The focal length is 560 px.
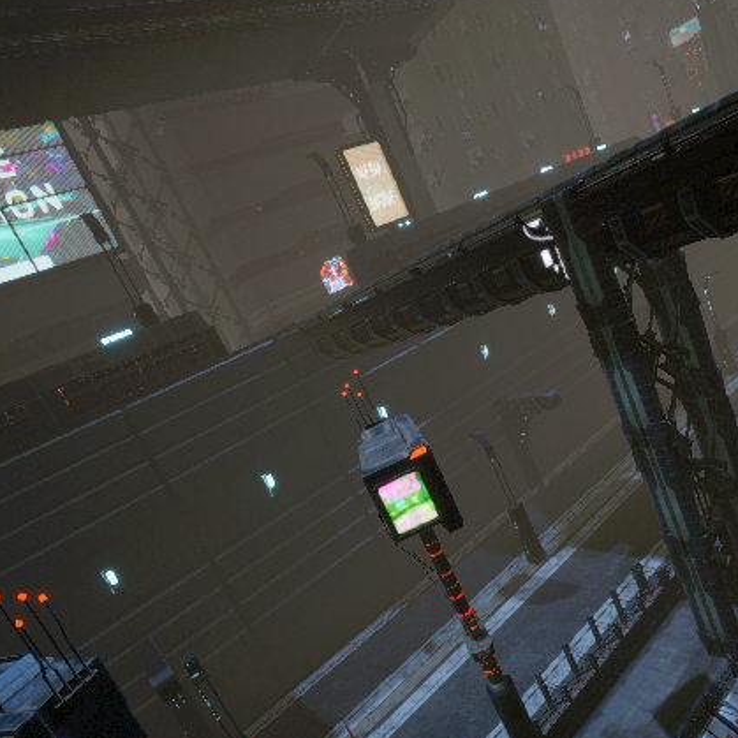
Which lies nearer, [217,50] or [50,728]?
[50,728]

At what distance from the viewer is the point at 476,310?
1546cm

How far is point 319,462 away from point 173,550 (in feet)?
20.2

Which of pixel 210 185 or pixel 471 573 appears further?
pixel 210 185

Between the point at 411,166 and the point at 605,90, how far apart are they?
6285cm

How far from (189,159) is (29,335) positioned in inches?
497

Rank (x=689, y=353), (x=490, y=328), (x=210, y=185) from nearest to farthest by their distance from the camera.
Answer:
(x=689, y=353) < (x=490, y=328) < (x=210, y=185)

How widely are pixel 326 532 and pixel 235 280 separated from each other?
1949cm

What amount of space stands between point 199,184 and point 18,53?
12.7 meters

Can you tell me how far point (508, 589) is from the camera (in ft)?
65.8

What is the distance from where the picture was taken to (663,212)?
985cm

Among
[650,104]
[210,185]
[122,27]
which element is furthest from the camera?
[650,104]

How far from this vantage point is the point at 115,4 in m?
21.5

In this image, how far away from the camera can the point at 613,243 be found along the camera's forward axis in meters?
11.1

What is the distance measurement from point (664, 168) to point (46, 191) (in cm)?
2811

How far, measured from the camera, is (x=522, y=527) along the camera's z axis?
67.4 feet

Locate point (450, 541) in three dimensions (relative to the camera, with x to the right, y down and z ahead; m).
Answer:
(3.76, 7.96, 24.82)

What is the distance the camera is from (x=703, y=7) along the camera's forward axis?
5069 centimetres

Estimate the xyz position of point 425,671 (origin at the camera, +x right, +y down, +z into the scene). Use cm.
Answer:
(191, 1013, 1770)

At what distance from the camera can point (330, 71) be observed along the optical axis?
2937 cm

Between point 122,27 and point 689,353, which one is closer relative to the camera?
point 689,353

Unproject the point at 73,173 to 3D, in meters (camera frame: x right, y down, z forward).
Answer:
(-14.07, -9.16, 29.28)

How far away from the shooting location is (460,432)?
84.5 ft
